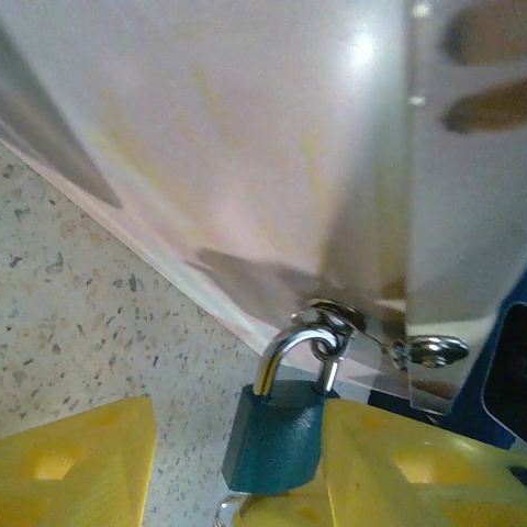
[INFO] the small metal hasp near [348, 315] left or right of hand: Right.
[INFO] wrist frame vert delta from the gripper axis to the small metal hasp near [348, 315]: Up: 2cm.
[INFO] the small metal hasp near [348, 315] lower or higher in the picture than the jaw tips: Higher.
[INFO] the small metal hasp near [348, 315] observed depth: 9cm.
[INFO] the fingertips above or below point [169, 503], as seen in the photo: Above.
